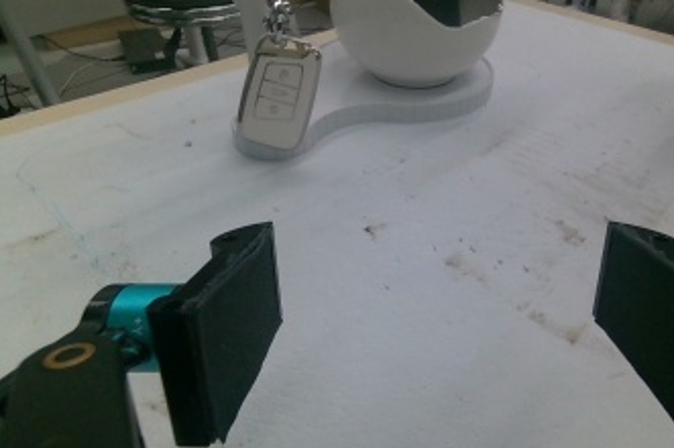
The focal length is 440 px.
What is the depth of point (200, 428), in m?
0.074
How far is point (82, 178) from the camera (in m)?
0.277
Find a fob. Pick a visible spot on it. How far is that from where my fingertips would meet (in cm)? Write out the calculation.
Where the fingertips would meet: at (437, 273), depth ≈ 11.4 cm
Fob: at (277, 100), depth ≈ 28.5 cm
Forward = object depth - fingertip depth = 28.5 - 11.4 = 17.1 cm
Right of the fingertips ≈ -8.8 cm
Down from the fingertips ≈ -10.0 cm
Total distance = √(forward² + right² + down²) = √(17.1² + (-8.8)² + (-10.0)²) = 21.7 cm
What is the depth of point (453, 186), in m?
0.288
